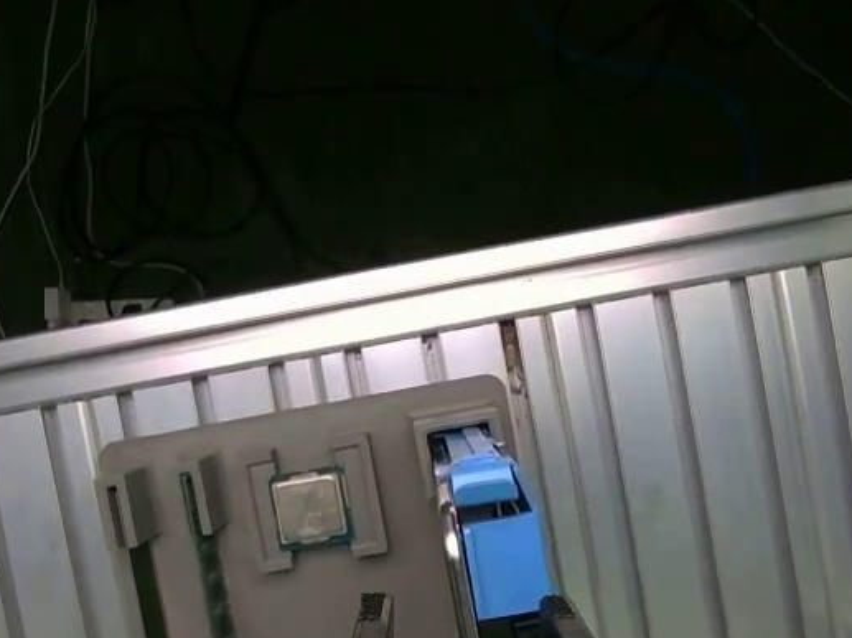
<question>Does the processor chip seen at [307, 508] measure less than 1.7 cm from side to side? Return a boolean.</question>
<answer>false</answer>
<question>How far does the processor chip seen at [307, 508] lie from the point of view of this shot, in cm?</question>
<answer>The processor chip seen at [307, 508] sits about 31.2 cm away.</answer>
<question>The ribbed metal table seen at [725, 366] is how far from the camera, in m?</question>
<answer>Roughly 0.332 m from the viewpoint.</answer>
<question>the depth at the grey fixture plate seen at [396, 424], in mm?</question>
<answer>Looks like 324 mm.</answer>
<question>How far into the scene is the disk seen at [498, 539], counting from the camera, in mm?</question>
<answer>Roughly 173 mm.</answer>
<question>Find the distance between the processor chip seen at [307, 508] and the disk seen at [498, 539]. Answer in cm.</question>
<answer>That's roughly 16.0 cm.</answer>
